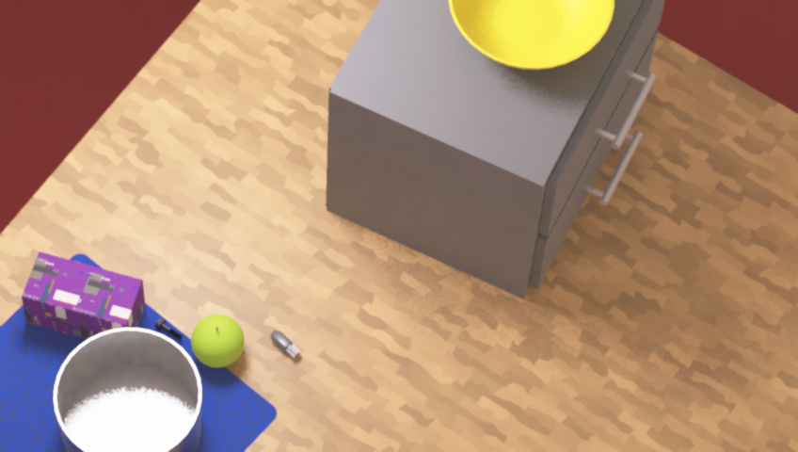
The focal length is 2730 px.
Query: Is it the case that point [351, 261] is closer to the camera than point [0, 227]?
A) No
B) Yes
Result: B
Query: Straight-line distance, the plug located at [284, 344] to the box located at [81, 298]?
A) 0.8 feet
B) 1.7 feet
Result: A
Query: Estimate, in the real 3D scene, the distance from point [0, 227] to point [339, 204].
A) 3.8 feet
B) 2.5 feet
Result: A
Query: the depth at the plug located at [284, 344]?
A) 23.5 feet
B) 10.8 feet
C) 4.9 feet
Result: B
